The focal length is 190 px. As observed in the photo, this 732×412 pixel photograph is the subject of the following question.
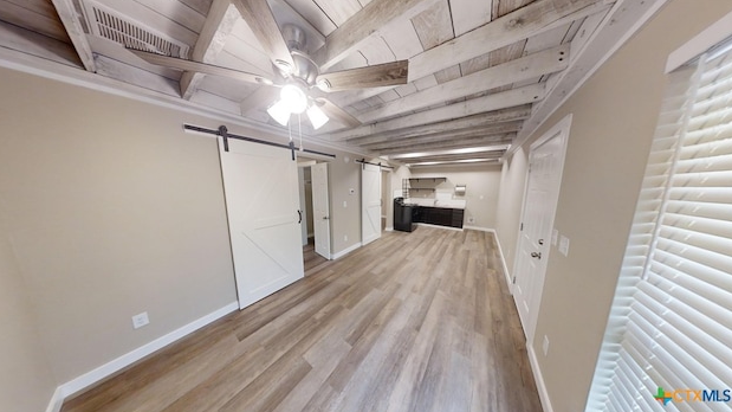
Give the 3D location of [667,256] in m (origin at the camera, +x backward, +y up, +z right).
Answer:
(-0.67, -0.18, 1.08)

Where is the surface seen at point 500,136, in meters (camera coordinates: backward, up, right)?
(-3.15, 1.15, 2.25)

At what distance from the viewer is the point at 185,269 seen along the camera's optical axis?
6.38 ft

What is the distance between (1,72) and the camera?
45.7 inches

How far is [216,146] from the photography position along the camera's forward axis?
2050 mm

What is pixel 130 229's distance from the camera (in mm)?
1631

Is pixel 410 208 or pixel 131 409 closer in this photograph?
pixel 131 409

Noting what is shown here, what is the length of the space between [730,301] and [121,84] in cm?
322

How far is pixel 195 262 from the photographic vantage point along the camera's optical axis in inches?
79.1

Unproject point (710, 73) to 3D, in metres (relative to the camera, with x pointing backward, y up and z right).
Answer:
(-0.57, 0.40, 1.05)

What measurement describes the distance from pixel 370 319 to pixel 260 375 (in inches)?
43.4

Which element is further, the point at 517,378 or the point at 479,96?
the point at 479,96

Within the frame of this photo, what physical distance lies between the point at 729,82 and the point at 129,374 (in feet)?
11.8

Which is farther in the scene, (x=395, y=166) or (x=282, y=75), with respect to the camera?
(x=395, y=166)

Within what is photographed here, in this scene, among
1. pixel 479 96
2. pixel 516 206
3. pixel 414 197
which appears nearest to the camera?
pixel 479 96

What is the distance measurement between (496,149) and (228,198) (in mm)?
4756

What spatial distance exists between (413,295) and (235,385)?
200cm

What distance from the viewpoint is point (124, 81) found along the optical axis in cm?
146

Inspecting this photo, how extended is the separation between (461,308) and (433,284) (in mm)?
532

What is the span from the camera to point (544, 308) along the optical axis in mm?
1537

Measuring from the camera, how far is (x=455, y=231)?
5.39 m

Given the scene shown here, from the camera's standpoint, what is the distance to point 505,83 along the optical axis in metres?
1.43

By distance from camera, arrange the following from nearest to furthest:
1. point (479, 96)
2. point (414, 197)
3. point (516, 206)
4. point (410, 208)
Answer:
point (479, 96), point (516, 206), point (410, 208), point (414, 197)
